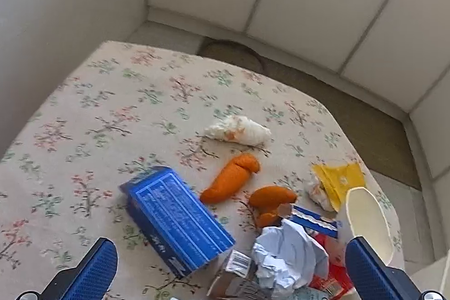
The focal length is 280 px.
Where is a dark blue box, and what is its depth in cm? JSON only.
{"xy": [181, 228], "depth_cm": 27.1}
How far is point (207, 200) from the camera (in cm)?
33.2
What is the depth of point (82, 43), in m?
0.610
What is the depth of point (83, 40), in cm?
61.0
